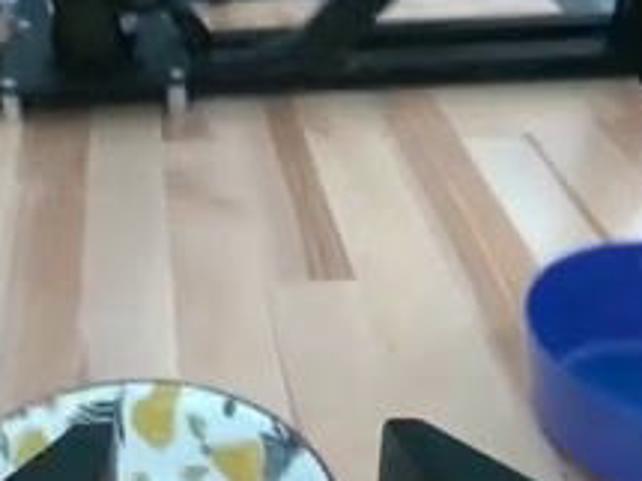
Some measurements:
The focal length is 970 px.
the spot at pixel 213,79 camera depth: 655 mm.
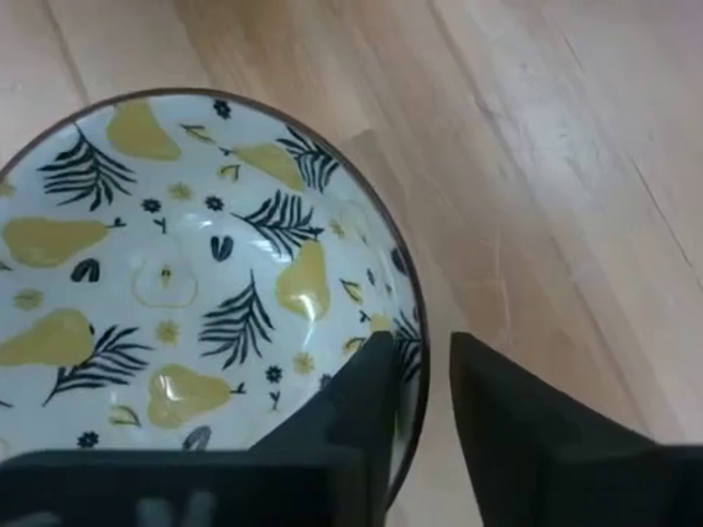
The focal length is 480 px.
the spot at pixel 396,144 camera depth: 149 mm.
